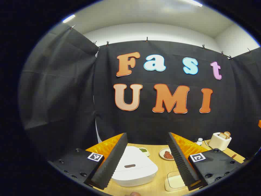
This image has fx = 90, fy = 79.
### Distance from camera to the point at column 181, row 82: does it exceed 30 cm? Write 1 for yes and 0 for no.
1

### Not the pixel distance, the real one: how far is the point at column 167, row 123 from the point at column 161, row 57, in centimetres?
76.1 cm

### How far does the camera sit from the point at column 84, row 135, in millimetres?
823 mm

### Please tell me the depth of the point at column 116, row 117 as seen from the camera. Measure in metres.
0.912 m

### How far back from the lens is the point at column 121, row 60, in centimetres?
87.1 cm

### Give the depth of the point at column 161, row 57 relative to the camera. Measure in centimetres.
76.4 cm

